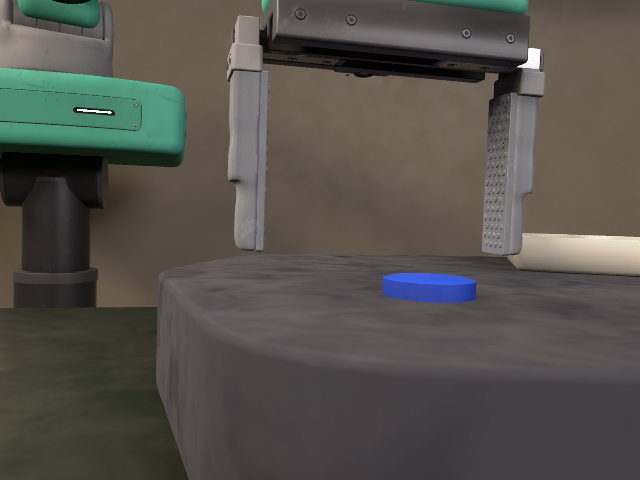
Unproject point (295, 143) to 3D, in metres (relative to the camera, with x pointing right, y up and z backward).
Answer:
(-0.056, 0.222, -1.341)

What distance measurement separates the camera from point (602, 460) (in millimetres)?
150

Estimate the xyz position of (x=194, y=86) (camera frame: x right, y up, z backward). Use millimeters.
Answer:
(-276, 337, -1283)

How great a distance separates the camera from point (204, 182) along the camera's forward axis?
4.258 ft

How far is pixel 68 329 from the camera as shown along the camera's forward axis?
1.683ft

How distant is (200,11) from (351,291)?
115.4cm

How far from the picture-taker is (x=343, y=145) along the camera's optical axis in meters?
1.368

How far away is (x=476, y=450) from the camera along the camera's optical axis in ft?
0.491

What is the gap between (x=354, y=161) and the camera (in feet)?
4.515

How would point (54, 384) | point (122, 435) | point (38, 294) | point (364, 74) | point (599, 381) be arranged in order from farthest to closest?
point (38, 294) → point (54, 384) → point (364, 74) → point (122, 435) → point (599, 381)

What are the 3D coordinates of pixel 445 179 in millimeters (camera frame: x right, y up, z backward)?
(308, 148, -1433)

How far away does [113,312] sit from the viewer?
0.604 metres

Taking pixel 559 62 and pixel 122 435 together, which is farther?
pixel 559 62

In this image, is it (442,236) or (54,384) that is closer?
(54,384)

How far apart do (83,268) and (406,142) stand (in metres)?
0.813

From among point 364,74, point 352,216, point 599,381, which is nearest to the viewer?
point 599,381

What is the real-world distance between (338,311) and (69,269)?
2.467 ft

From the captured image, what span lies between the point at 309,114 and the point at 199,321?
1.179 meters

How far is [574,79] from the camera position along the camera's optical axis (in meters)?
1.503

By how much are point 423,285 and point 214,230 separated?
1086mm

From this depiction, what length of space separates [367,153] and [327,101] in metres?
0.153

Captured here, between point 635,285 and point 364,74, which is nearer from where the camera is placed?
point 364,74

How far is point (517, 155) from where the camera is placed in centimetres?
26.9
